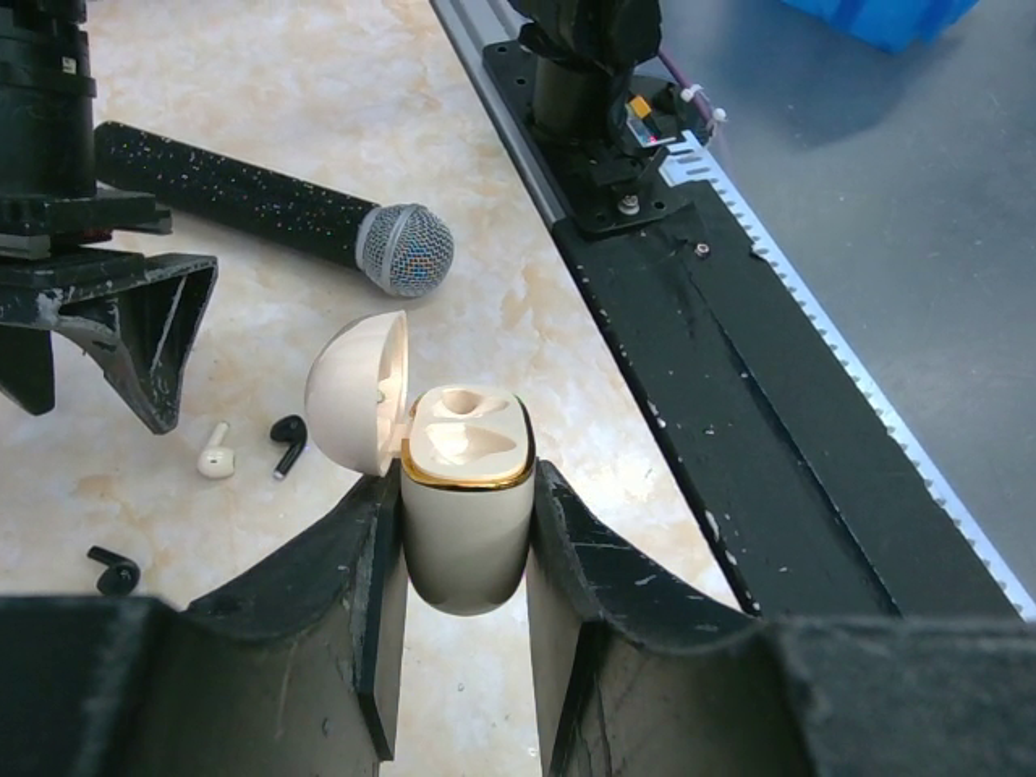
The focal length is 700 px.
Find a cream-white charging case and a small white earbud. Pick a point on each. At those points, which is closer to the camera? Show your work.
Cream-white charging case: pixel (460, 441), depth ~ 11.3 cm
Small white earbud: pixel (217, 457), depth ~ 34.4 cm
Comparison: 11.3 < 34.4
Closer: cream-white charging case
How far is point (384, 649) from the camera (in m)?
0.099
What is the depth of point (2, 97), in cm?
21.1
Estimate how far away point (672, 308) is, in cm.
40.9
